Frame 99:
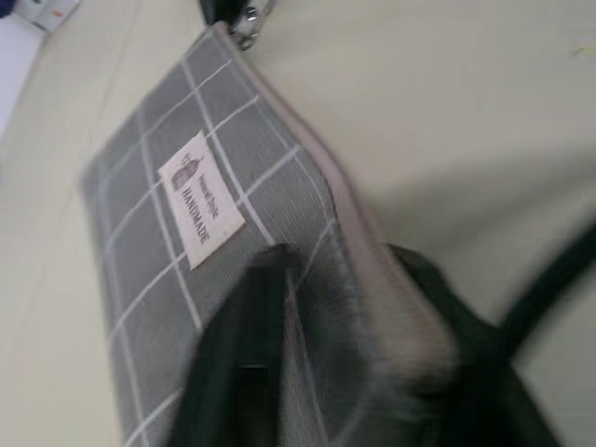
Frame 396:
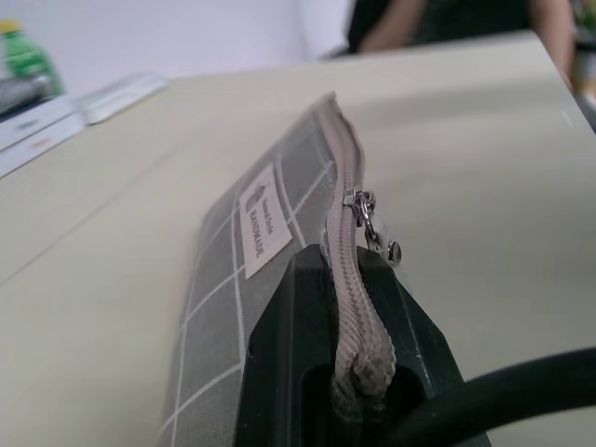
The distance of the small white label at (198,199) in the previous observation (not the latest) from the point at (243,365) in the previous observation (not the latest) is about 9.1 centimeters.
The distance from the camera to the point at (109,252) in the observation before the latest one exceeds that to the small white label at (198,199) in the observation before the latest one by 3.0 centimeters.
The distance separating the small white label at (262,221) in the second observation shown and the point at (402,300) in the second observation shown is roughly 10.0 centimeters.
